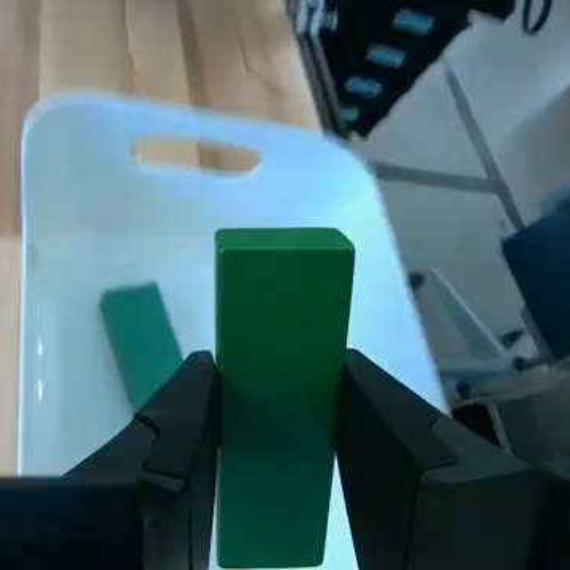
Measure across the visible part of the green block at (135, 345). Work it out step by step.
Physical size ≈ 2.6 cm
Opposite edges: (114, 353), (173, 333)
Apparent size = √((173 − 114)² + (353 − 333)²) = 62 px
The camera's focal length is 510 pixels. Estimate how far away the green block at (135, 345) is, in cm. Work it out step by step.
Distance from the camera = focal length × physical size ÷ apparent size = 510 × 2.6 ÷ 62 = 21.4 cm
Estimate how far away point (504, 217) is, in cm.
209.1
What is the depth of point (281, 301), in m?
0.088
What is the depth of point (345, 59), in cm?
57.3
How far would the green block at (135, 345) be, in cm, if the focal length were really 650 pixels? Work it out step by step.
Distance from the camera = focal length × physical size ÷ apparent size = 650 × 2.6 ÷ 62 = 27.3 cm
